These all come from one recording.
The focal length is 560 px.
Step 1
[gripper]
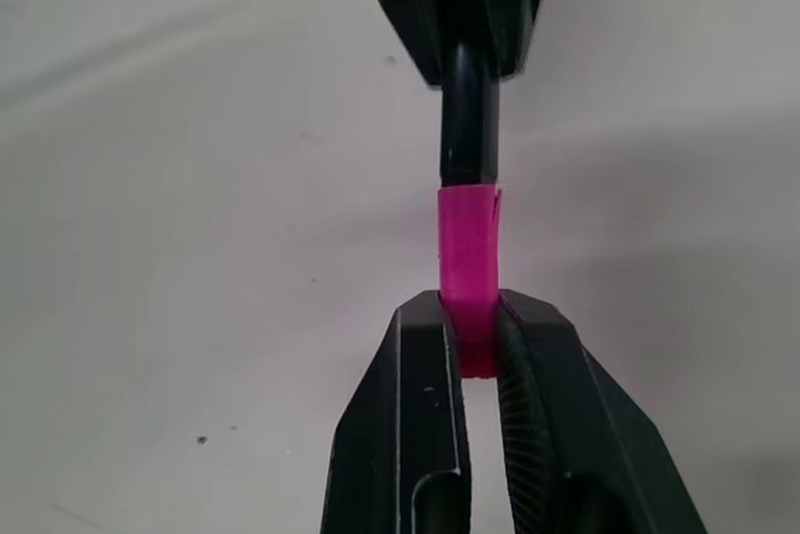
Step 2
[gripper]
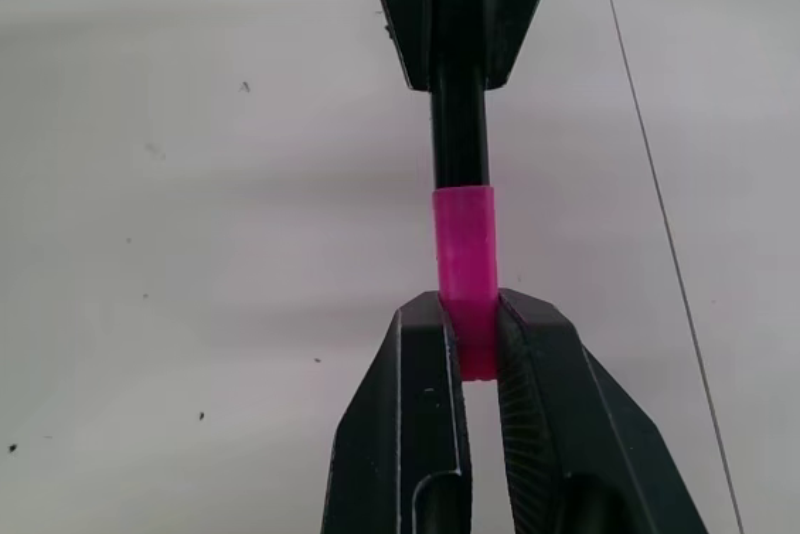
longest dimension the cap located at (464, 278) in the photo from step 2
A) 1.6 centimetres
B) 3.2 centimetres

B)

